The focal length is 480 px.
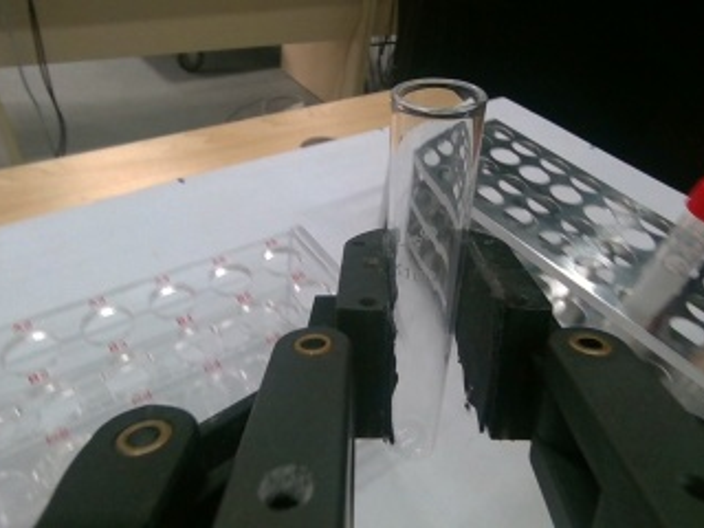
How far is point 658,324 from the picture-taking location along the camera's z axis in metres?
0.204

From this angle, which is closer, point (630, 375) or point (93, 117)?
point (630, 375)

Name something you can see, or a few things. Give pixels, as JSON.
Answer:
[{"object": "upright clear tube", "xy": [430, 221]}]

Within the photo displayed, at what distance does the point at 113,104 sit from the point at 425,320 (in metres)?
2.091

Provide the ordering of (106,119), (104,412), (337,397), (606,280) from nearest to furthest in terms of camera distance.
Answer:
1. (337,397)
2. (104,412)
3. (606,280)
4. (106,119)

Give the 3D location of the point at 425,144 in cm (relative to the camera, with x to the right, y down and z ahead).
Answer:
(1.2, -1.9, 7.4)

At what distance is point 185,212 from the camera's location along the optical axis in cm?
33.9

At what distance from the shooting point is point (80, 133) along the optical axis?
1670 millimetres

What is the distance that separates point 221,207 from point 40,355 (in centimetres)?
19.7

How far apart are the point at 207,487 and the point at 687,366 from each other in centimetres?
20.4

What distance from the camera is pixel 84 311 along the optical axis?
17.8 centimetres

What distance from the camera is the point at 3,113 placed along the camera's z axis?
1.329 metres

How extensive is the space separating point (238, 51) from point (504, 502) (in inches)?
100.85

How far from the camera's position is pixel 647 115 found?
3.080 ft

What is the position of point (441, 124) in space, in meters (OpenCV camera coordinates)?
(0.014, -0.021, 0.072)

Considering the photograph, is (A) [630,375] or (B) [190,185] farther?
(B) [190,185]

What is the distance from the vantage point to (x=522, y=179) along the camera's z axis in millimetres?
282

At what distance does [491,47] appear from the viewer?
47.62 inches
